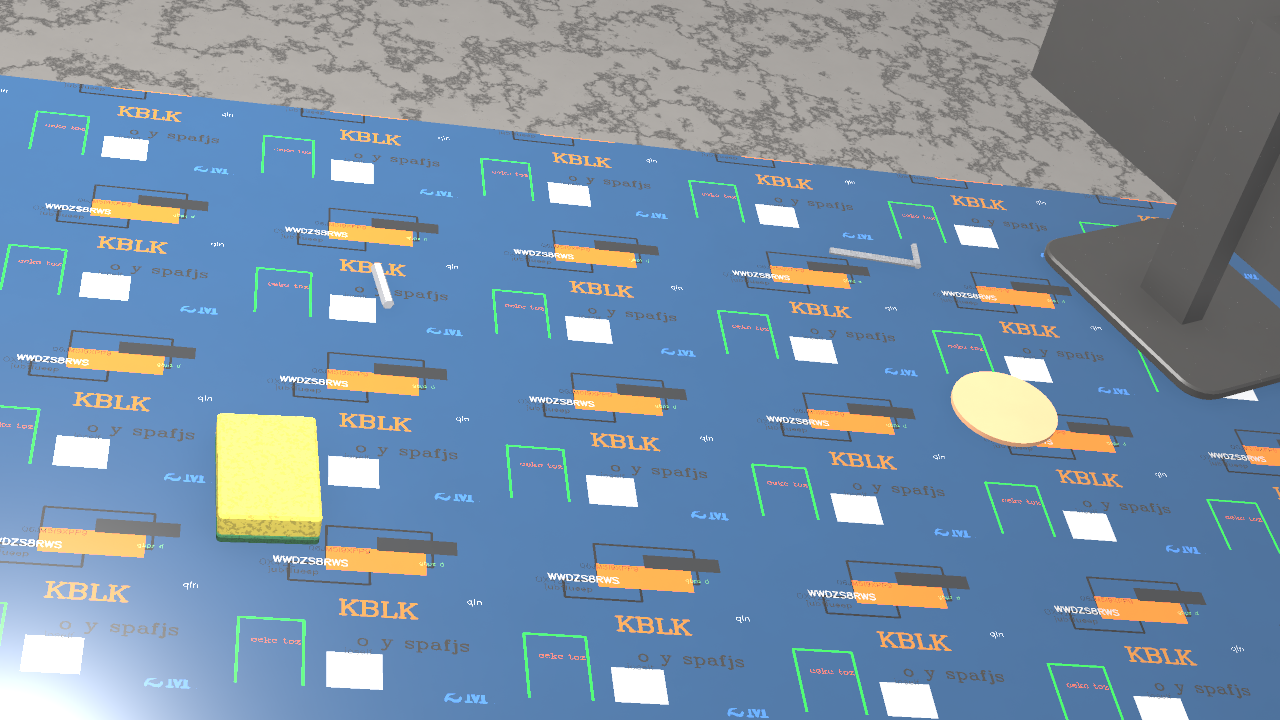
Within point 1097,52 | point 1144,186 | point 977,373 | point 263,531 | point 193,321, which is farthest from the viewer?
point 1144,186

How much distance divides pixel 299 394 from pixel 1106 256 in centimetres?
75.2

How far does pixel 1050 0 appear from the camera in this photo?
420.7 cm

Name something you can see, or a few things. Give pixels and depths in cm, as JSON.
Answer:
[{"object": "sponge", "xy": [267, 479], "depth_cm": 138.7}]

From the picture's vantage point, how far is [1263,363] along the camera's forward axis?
175.8cm

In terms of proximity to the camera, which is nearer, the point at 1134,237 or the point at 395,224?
the point at 395,224

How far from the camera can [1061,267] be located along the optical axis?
1.81m

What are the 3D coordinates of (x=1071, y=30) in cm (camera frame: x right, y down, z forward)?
(38.7, -29.6, 186.3)

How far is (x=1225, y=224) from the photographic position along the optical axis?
1716mm

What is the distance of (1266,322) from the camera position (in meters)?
1.81

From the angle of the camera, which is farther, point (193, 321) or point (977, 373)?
point (977, 373)

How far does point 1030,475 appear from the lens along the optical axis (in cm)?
159.4

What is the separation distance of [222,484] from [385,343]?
0.23 metres

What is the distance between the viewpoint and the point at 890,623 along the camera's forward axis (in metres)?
1.44

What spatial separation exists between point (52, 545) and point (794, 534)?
0.51m

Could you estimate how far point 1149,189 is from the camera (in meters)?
3.70

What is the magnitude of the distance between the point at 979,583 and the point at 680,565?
221 millimetres

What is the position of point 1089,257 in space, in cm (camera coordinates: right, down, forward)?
(39.7, -9.0, 183.3)
